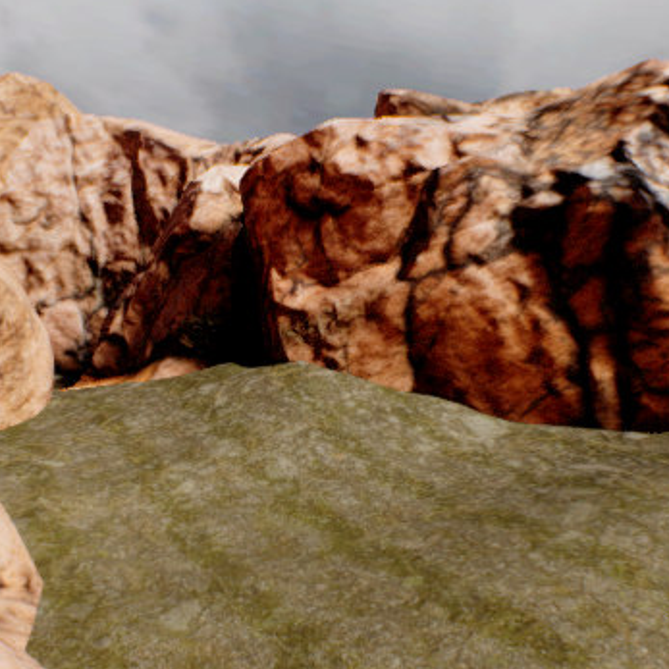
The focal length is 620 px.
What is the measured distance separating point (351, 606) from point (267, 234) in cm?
2073

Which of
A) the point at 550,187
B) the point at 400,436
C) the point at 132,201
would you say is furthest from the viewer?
the point at 132,201

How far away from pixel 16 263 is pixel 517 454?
48113mm

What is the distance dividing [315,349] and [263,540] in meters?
11.7

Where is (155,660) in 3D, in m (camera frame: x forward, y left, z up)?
(9.97, 3.10, -5.63)

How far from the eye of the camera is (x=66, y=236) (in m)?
52.8

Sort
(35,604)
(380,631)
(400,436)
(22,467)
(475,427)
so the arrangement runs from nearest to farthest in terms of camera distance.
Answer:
(380,631) → (35,604) → (22,467) → (400,436) → (475,427)

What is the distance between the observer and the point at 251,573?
12.9m

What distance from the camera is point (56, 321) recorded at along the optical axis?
4965 centimetres

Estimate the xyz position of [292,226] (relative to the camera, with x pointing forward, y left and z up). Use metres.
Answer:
(28.69, 2.03, 4.81)

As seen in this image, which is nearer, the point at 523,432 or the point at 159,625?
the point at 159,625

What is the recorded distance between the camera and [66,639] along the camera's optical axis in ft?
34.4

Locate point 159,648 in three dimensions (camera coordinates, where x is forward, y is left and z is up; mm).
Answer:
(10267, 3119, -5581)

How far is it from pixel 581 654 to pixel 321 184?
22.0m

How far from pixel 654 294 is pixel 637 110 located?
7720mm

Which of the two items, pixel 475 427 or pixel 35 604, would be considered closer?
pixel 35 604

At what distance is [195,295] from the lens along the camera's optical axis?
32332 millimetres

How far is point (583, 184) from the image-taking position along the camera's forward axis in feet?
75.8

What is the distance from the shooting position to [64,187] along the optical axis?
2137 inches

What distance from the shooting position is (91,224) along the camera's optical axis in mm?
52601

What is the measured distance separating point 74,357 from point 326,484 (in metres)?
36.9

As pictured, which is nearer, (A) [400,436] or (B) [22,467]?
(B) [22,467]

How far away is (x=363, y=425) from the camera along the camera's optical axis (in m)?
21.4
